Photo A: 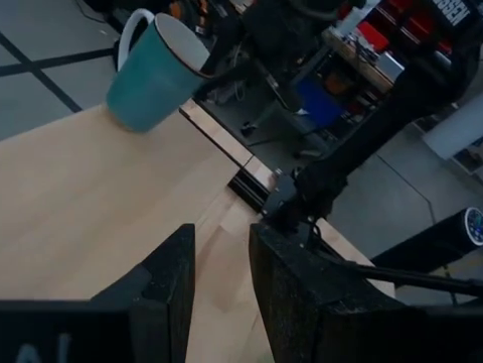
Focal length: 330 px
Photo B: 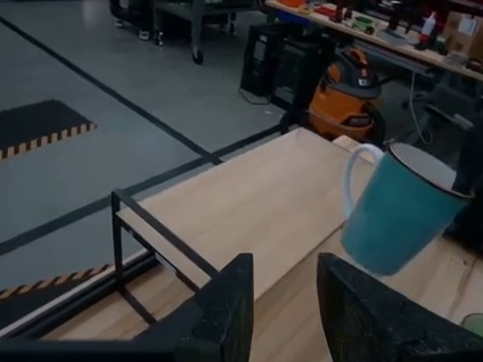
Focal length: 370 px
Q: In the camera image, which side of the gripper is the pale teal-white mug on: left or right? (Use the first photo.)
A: left
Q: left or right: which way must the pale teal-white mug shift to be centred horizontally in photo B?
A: left
